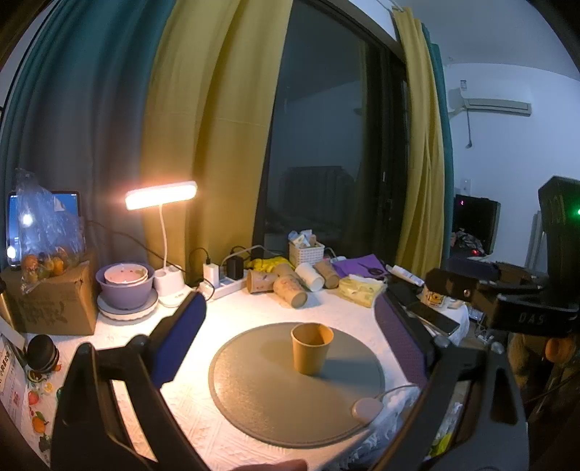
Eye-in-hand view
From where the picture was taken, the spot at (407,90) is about 101.0cm away.
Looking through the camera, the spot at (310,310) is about 56.5cm away.
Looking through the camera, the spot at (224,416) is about 22.8cm away.
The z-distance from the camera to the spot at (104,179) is 41.6cm.
